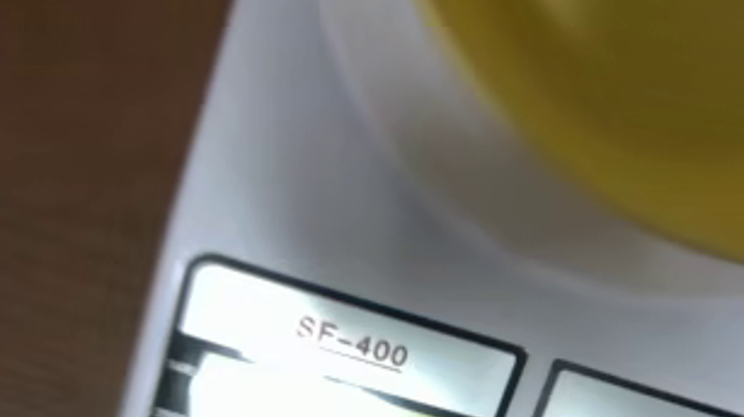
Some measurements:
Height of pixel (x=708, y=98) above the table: 0.041 metres.
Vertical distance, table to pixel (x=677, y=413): 0.021 metres.
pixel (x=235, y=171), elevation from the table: 0.022 metres.
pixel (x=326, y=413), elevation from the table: 0.018 metres.
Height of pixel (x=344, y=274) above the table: 0.022 metres.
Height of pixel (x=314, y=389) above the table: 0.019 metres.
